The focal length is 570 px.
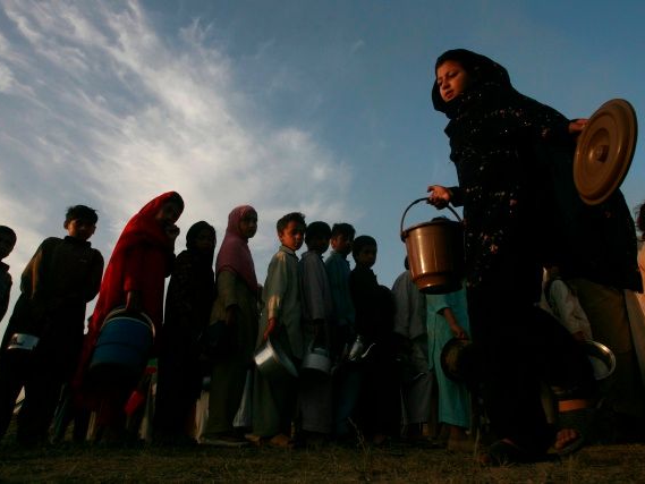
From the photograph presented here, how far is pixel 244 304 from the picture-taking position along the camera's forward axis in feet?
15.5

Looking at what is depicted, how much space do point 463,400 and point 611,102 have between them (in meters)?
3.11

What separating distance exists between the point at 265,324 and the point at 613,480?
10.3 feet

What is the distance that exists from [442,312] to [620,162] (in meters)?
3.02

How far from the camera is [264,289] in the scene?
5032mm

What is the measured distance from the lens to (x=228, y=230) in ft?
17.2

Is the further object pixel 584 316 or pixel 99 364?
pixel 584 316

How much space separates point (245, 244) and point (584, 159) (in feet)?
10.8

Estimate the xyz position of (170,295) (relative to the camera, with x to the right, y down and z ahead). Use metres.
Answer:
(-1.32, 0.46, 4.91)

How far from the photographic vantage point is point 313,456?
3.36m

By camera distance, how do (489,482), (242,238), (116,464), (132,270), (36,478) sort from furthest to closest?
(242,238), (132,270), (116,464), (36,478), (489,482)

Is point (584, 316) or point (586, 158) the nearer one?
point (586, 158)

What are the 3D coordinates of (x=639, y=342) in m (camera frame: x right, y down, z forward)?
(2.60, 0.83, 4.68)

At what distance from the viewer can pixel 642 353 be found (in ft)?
15.2

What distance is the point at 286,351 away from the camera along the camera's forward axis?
189 inches

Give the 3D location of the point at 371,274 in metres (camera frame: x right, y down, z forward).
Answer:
(0.50, 0.34, 5.84)

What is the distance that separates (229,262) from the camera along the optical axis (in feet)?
16.0

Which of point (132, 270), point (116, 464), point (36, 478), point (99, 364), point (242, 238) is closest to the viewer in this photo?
point (36, 478)

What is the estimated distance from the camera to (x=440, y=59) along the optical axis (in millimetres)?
3071

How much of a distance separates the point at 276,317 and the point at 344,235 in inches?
63.0

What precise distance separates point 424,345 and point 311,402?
145cm

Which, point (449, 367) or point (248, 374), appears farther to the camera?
point (248, 374)

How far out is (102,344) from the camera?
3835 millimetres
